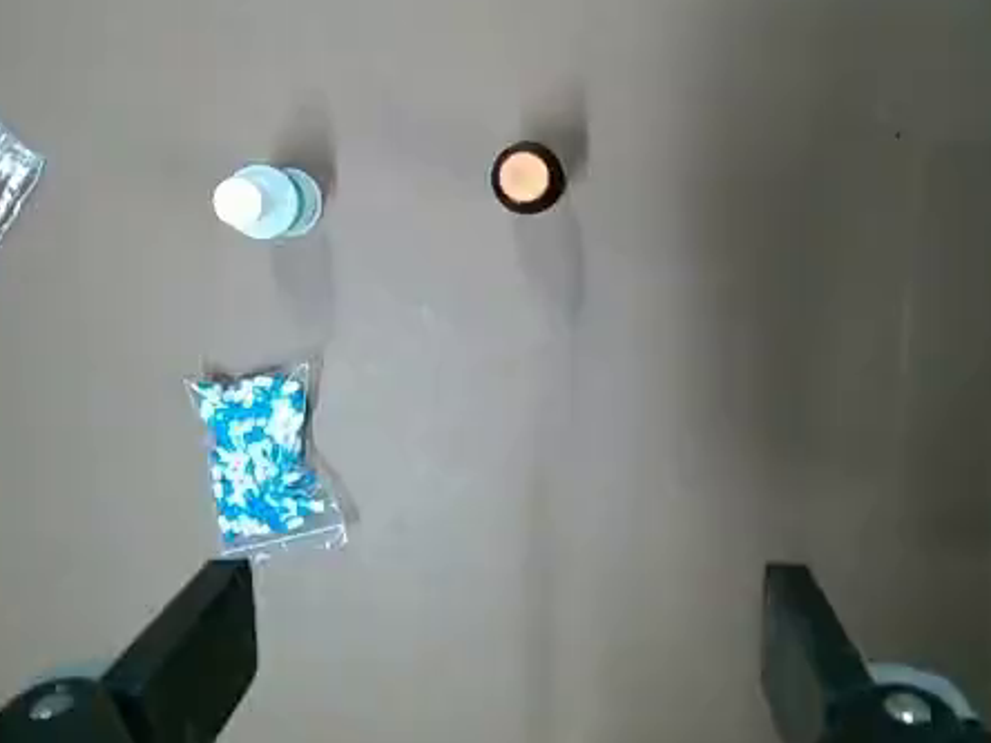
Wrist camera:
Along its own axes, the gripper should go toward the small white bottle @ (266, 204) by 6.9 inches left and 2.3 inches up.
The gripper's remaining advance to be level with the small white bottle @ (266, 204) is 14.7 inches.
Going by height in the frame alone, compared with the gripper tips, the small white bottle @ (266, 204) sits higher.
